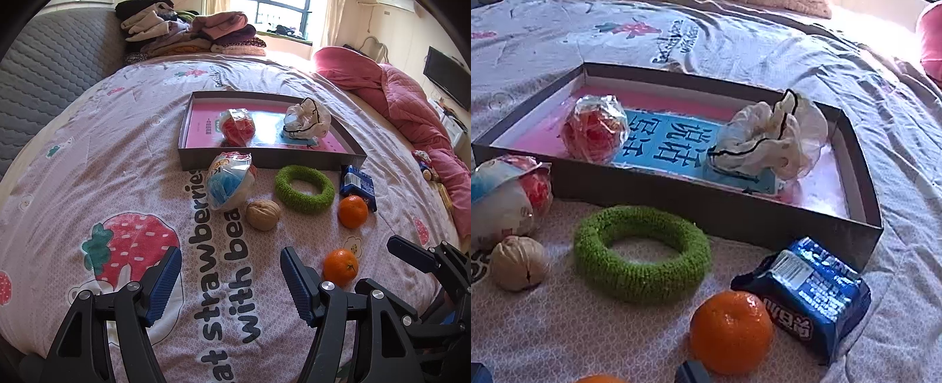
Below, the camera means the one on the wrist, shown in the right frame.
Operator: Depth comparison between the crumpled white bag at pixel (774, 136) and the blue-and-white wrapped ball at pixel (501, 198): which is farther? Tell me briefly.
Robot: The crumpled white bag is further away.
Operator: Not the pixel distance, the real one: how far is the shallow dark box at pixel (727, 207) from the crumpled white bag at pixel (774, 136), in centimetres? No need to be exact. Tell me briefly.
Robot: roughly 9 centimeters
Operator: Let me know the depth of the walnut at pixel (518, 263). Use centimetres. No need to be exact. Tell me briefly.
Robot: Somewhere near 19 centimeters.
